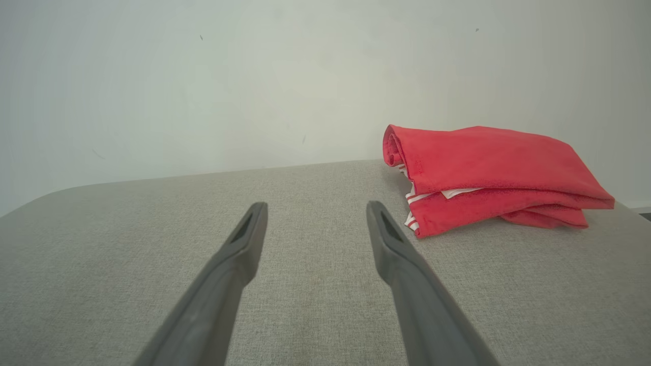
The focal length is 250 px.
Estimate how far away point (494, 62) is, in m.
0.442
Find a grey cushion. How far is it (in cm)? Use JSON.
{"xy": [78, 321], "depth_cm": 18.0}
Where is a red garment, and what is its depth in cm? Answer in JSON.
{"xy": [532, 174], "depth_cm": 23.1}
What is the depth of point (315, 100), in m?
0.484
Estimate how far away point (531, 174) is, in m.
0.231
